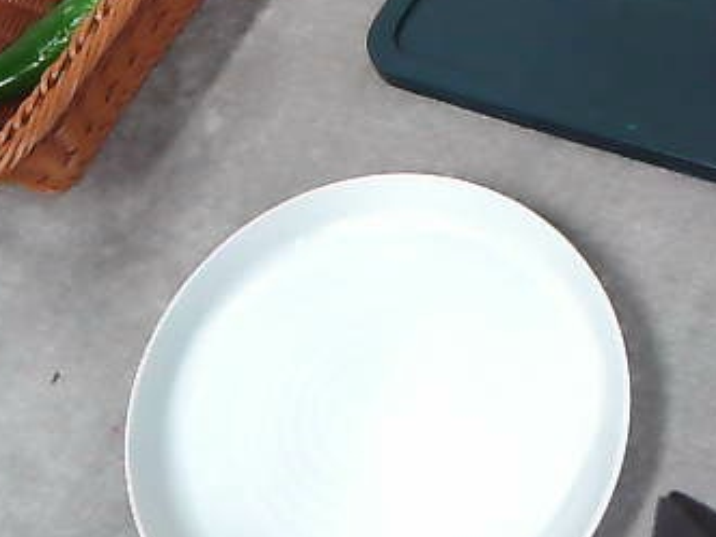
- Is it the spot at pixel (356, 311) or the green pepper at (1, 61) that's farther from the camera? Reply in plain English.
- When the spot at pixel (356, 311) and the green pepper at (1, 61) are compared by camera distance, the farther is the green pepper at (1, 61).
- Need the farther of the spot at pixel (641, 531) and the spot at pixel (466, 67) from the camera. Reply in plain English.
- Of the spot at pixel (641, 531) and the spot at pixel (466, 67), the more remote from the camera is the spot at pixel (466, 67).
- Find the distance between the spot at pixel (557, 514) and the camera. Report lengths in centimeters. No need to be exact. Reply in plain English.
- Judging by eye, the spot at pixel (557, 514) is 32 centimeters from the camera.
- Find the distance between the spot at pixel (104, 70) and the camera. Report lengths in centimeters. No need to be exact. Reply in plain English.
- The range from the camera to the spot at pixel (104, 70) is 44 centimeters.
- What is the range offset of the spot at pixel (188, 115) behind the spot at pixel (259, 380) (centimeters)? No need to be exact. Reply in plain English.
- Subtracting the depth of the spot at pixel (259, 380) from that of the spot at pixel (188, 115) gives 8 centimeters.
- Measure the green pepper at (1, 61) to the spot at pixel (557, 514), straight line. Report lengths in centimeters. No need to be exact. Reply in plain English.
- The 3D distance between the green pepper at (1, 61) and the spot at pixel (557, 514) comes to 33 centimeters.
